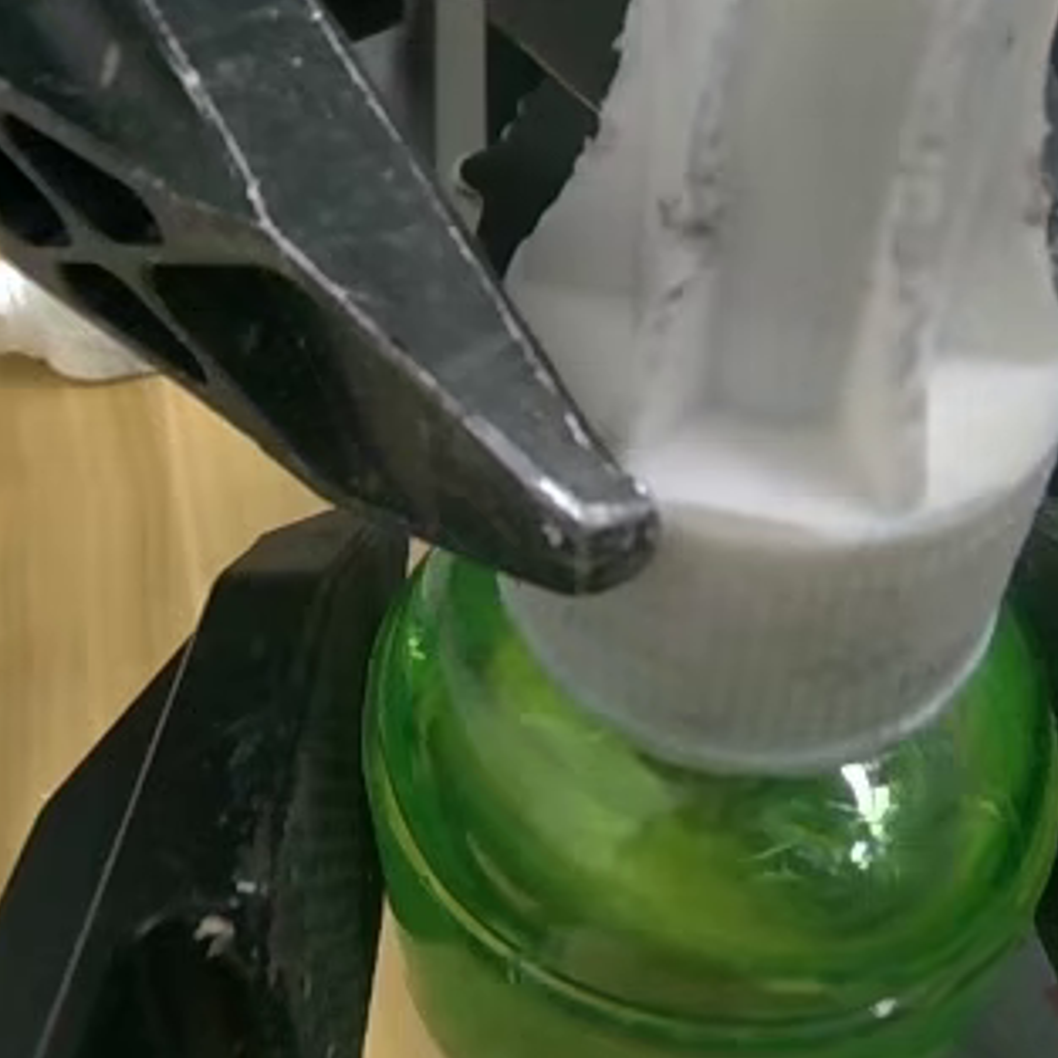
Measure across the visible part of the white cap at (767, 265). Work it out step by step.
Physical span ≈ 2.4 cm
Endpoints: (519, 260), (1049, 271)
Span in pixels = √((1049 - 519)² + (271 - 260)²) = 530 px
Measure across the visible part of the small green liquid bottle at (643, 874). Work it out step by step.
Physical span ≈ 3.4 cm
Endpoints: (383, 847), (1029, 916)
Span in pixels = √((1029 - 383)² + (916 - 847)²) = 650 px
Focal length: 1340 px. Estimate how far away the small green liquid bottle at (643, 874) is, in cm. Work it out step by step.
Distance = focal length × physical span / span in pixels = 1340 × 3.4 / 650 = 7.0 cm
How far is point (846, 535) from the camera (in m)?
0.055
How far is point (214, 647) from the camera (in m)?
0.071
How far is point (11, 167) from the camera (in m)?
0.072
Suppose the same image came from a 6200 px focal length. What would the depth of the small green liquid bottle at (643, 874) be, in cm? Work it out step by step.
Distance = focal length × physical span / span in pixels = 6200 × 3.4 / 650 = 32.4 cm
